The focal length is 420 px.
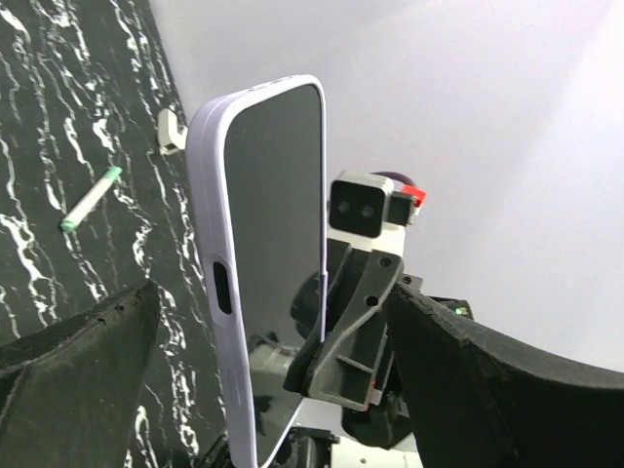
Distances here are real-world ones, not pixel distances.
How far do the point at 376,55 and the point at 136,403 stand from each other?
26.25 inches

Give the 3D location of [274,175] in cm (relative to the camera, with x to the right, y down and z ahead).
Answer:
(-1.3, -1.9, 13.9)

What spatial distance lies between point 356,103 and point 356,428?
50.4cm

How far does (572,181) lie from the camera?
0.643 m

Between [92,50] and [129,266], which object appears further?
[92,50]

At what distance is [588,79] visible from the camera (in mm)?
612

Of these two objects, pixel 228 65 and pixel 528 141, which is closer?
pixel 528 141

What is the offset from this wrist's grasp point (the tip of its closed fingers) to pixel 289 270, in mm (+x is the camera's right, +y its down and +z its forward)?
(5, -5, 16)

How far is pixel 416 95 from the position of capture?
0.673m

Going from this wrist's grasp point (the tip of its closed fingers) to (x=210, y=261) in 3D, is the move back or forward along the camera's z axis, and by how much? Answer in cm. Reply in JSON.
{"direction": "back", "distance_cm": 2.7}

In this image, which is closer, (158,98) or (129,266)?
(129,266)

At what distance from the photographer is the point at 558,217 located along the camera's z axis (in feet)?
2.157

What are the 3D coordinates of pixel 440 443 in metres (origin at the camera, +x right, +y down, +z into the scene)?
(0.030, 0.049, 0.100)

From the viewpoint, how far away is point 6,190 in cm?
34.3

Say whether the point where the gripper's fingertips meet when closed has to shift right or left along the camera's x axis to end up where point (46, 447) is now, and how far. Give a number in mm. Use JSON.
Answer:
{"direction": "left", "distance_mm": 33}

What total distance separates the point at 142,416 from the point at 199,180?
40.5 centimetres

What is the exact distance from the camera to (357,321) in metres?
0.239

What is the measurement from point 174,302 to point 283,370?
396 mm

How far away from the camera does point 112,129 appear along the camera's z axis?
509mm

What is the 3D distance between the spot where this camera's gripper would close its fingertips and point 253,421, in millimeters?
50

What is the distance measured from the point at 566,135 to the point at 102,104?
0.639m

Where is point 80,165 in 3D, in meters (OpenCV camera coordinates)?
(-0.252, -0.075, 0.439)

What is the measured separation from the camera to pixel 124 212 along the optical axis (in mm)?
488

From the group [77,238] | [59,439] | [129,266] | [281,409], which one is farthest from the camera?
[129,266]

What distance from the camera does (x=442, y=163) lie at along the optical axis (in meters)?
0.681

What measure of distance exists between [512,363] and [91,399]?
87 mm

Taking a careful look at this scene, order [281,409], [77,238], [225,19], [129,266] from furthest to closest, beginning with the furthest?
[225,19], [129,266], [77,238], [281,409]
